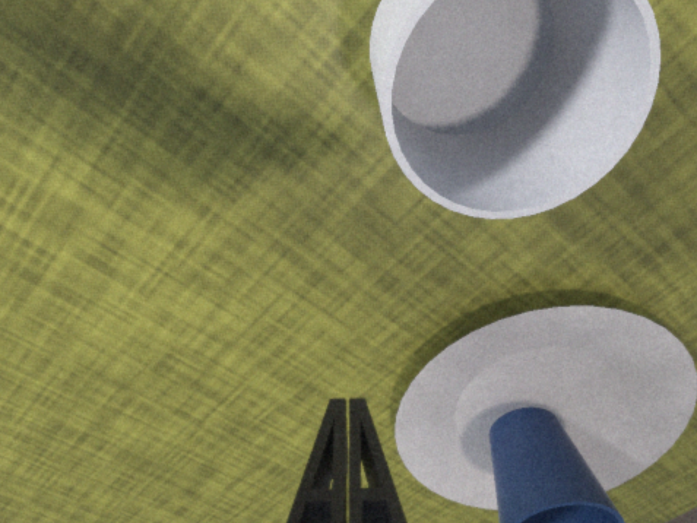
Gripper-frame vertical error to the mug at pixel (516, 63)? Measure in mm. up: 50mm
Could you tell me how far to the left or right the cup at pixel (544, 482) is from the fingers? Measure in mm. right: 115mm
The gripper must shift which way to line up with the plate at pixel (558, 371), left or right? right
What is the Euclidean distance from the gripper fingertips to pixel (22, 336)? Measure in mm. 287mm
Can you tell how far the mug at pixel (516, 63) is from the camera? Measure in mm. 239mm
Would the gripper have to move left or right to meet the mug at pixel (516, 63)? right
